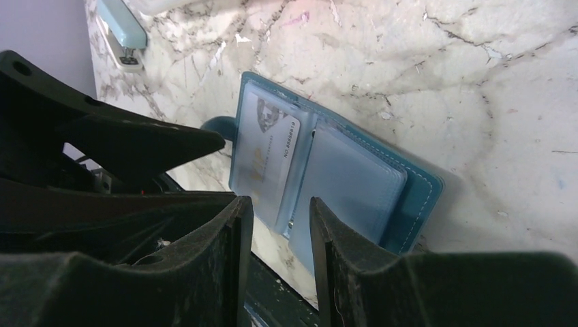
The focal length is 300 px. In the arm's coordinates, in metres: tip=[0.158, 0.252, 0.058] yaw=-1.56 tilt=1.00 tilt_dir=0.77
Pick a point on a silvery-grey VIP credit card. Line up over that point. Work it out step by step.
Silvery-grey VIP credit card: at (268, 133)
Going straight down, the gripper lands at: (323, 189)
Error right in the picture ~ -0.050 m
Error up in the picture ~ 0.029 m
Picture right, in the arm's axes = (cos(yaw), sin(yaw)) = (cos(-1.56), sin(-1.56)) = (0.011, -1.000)
Picture up, in the arm's axes = (-sin(yaw), cos(yaw)) = (1.000, 0.011)
Move = error right * picture right + error up * picture up = -0.050 * (0.011, -1.000) + 0.029 * (1.000, 0.011) = (0.028, 0.050) m
New position = tip + move = (0.158, 0.252) + (0.028, 0.050) = (0.186, 0.302) m
Distance to move = sqrt(0.028**2 + 0.050**2) = 0.057 m
Lined up already (within 0.02 m)? 0.057 >= 0.02, so no
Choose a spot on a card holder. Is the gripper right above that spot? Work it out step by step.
Card holder: at (306, 156)
Going straight down, the gripper lands at: (323, 189)
Error right in the picture ~ -0.020 m
Error up in the picture ~ 0.016 m
Picture right, in the arm's axes = (cos(yaw), sin(yaw)) = (cos(-1.56), sin(-1.56)) = (0.011, -1.000)
Picture up, in the arm's axes = (-sin(yaw), cos(yaw)) = (1.000, 0.011)
Move = error right * picture right + error up * picture up = -0.020 * (0.011, -1.000) + 0.016 * (1.000, 0.011) = (0.016, 0.020) m
New position = tip + move = (0.158, 0.252) + (0.016, 0.020) = (0.174, 0.272) m
Distance to move = sqrt(0.016**2 + 0.020**2) = 0.026 m
Lined up (within 0.02 m)? 0.026 >= 0.02, so no
